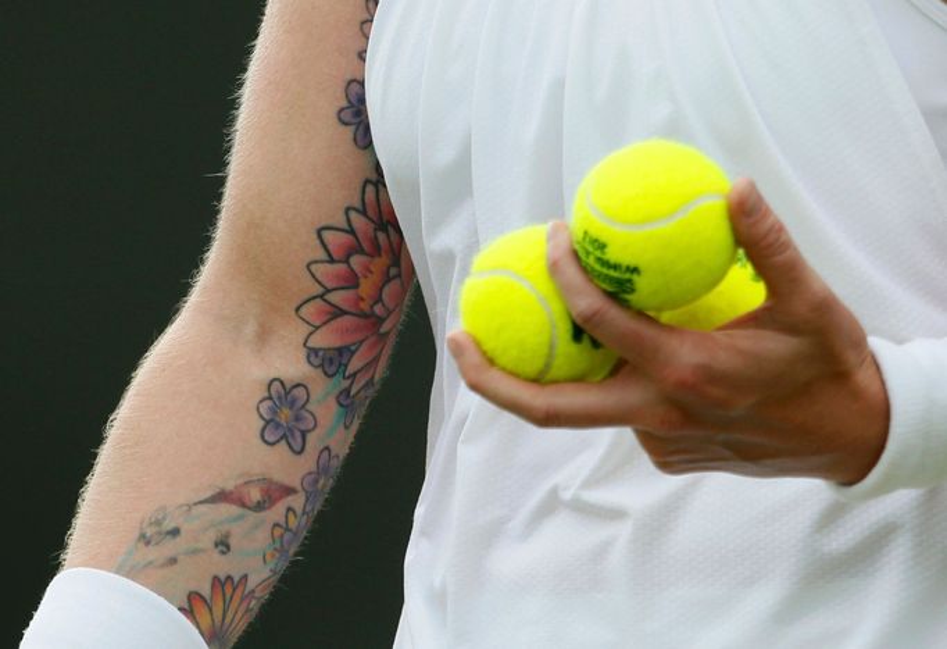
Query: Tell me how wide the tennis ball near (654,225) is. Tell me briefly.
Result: 6.7 cm wide.
